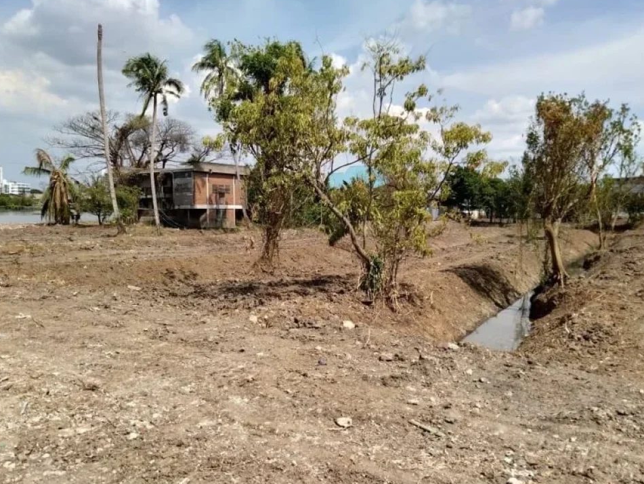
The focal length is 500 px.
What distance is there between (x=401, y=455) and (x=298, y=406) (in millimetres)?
1311

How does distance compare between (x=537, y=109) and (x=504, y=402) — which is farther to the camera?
(x=537, y=109)

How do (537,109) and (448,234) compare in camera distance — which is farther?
(448,234)

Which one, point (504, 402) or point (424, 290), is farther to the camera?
point (424, 290)

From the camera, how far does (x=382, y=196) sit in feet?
33.4

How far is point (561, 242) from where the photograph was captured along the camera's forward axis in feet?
84.7

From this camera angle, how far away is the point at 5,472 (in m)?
3.77

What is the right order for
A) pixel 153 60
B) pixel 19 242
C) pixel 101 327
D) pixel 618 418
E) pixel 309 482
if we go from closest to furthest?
pixel 309 482 < pixel 618 418 < pixel 101 327 < pixel 19 242 < pixel 153 60

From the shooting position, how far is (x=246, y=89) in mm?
11181

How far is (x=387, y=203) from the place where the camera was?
1016 cm

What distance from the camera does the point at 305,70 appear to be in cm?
1015

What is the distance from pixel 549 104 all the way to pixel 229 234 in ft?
61.5

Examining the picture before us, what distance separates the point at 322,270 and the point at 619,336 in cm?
971

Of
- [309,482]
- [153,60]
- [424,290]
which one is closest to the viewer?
[309,482]

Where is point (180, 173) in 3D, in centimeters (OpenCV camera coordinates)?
(-1011, -486, 3546)

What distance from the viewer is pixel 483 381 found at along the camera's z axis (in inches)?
246

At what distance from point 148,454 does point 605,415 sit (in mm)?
4487

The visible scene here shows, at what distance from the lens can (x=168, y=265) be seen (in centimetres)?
1498

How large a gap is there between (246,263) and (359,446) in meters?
12.4

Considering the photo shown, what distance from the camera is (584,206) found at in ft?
52.4

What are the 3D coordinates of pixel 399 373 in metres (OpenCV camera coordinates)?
(0.97, 1.66, 6.31)

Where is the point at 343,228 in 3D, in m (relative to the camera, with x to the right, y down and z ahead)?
(0.50, -0.31, 11.52)

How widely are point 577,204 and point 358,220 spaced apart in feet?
27.3
